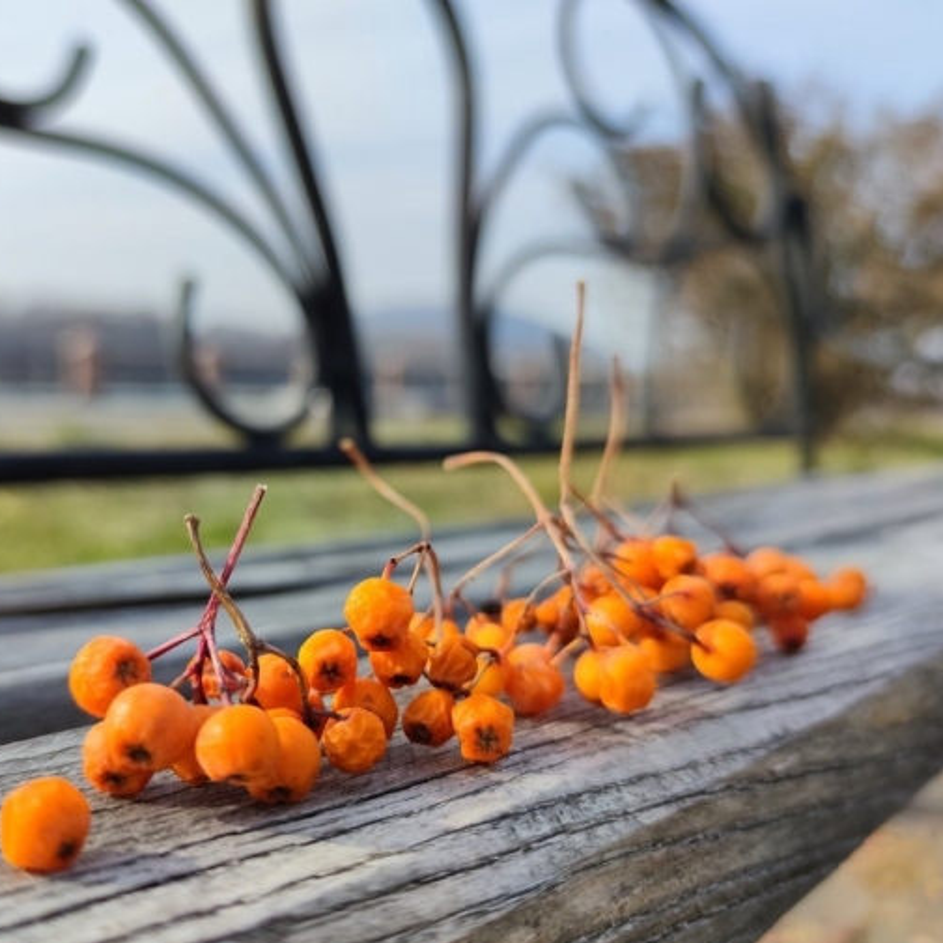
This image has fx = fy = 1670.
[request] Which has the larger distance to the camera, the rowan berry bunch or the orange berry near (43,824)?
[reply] rowan berry bunch
